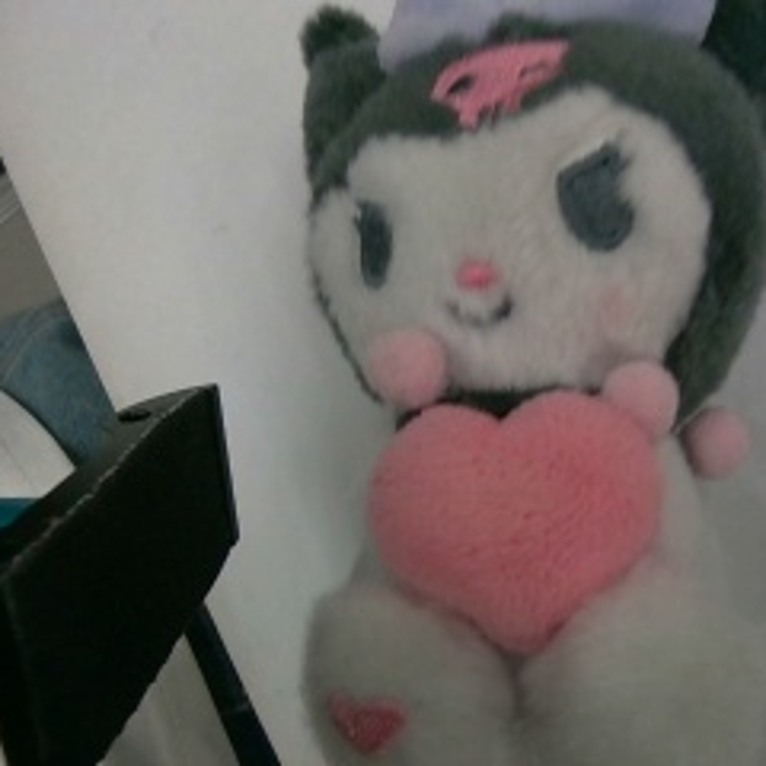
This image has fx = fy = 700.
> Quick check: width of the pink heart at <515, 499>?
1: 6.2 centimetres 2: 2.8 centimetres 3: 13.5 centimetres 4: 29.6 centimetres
2
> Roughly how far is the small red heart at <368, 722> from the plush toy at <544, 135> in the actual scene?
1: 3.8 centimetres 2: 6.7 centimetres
2
